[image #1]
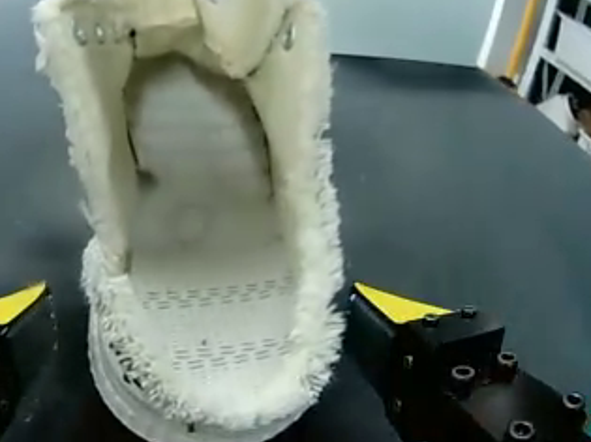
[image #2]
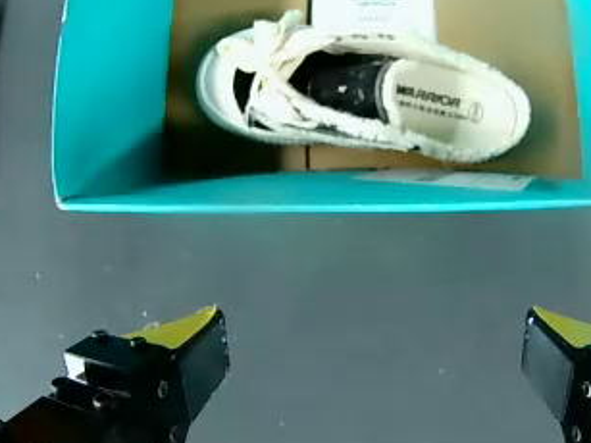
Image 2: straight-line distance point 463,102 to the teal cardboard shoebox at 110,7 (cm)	28.8
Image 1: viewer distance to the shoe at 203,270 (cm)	14.5
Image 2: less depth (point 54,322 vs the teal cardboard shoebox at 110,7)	teal cardboard shoebox at 110,7
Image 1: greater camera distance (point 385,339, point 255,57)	point 255,57
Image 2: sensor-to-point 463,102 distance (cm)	28.8
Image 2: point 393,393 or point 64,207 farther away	point 393,393
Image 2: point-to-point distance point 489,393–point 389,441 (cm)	11.3
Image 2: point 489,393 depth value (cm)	34.5
